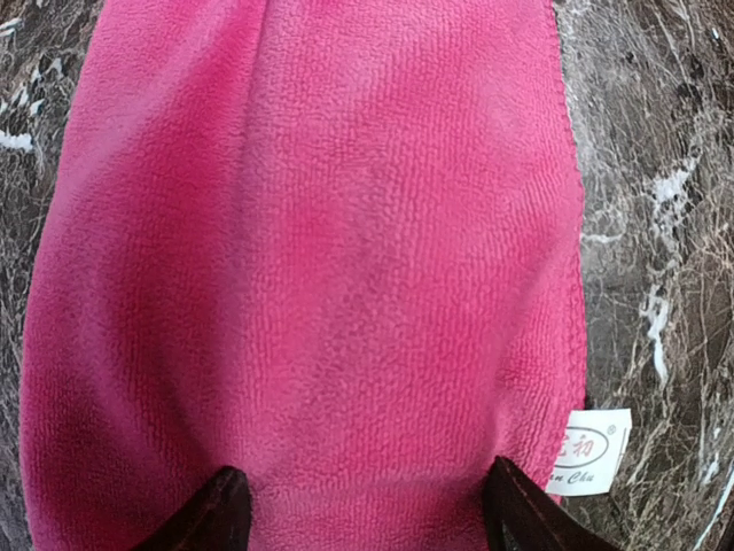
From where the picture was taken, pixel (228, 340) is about 0.086m away.
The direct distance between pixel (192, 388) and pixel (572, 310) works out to 0.092m.
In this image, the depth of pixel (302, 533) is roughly 0.085m.
